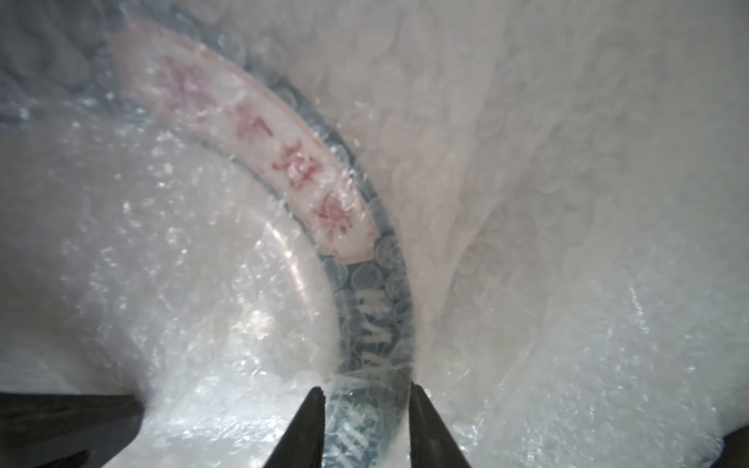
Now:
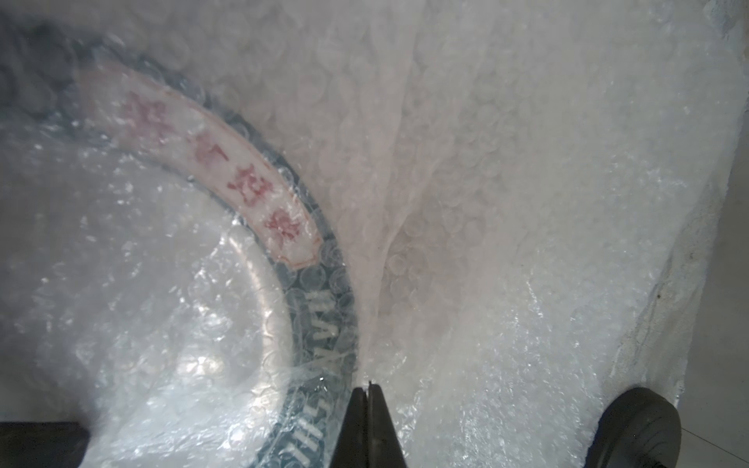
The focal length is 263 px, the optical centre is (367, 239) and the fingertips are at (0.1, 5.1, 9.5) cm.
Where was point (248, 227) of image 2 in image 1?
[294, 217]
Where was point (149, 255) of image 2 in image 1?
[193, 244]
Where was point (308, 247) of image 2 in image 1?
[363, 243]
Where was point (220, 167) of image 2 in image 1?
[264, 144]
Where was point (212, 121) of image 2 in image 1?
[253, 88]
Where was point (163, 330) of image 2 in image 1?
[209, 321]
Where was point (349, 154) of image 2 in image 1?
[421, 125]
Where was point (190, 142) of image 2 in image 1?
[230, 114]
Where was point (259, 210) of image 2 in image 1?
[307, 197]
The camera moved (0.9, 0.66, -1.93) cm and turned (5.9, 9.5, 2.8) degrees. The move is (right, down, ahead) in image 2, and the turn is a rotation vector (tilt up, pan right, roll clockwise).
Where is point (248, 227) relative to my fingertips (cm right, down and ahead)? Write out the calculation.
Same point in image 1: (294, 217)
Lens distortion: small
With the camera's turn undone = (294, 217) rotated by (-5.9, -9.5, -2.8) degrees = (244, 249)
Disparity in y = 249 - 227 = 22 px
Pixels from centre = 249 - 239 = 10 px
Depth = (focal length × move down - pixels from centre × move ahead) / disparity = (263 × 0.66 - 10 × (-1.93)) / 22 = (173.58 - (-19.3)) / 22 = 192.88 / 22 = 8.8 cm
Right of the camera = (x - centre x) × depth / focal length = (248 - 367) × 8.8 / 263 = -4.0 cm
Down from the camera = (y - centre y) × depth / focal length = (227 - 239) × 8.8 / 263 = -0.4 cm
Offset = (right, down, depth) - fingertips = (-4.0, -0.4, 8.8) - (0.1, 5.1, 9.5) = (-4.1, -5.5, -0.7) cm
Is that point where the fingertips would close? no
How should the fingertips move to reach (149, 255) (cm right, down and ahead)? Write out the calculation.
Same point in image 1: (193, 244)
Lens distortion: small
With the camera's turn undone = (193, 244) rotated by (-5.9, -9.5, -2.8) degrees = (121, 285)
Disparity in y = 285 - 255 = 30 px
Pixels from centre = 285 - 239 = 46 px
Depth = (focal length × move down - pixels from centre × move ahead) / disparity = (263 × 0.66 - 46 × (-1.93)) / 30 = (173.58 - (-88.78)) / 30 = 262.36 / 30 = 8.7 cm
Right of the camera = (x - centre x) × depth / focal length = (149 - 367) × 8.7 / 263 = -7.2 cm
Down from the camera = (y - centre y) × depth / focal length = (255 - 239) × 8.7 / 263 = 0.5 cm
Offset = (right, down, depth) - fingertips = (-7.2, 0.5, 8.7) - (0.1, 5.1, 9.5) = (-7.3, -4.6, -0.8) cm
Is that point where the fingertips would close? no
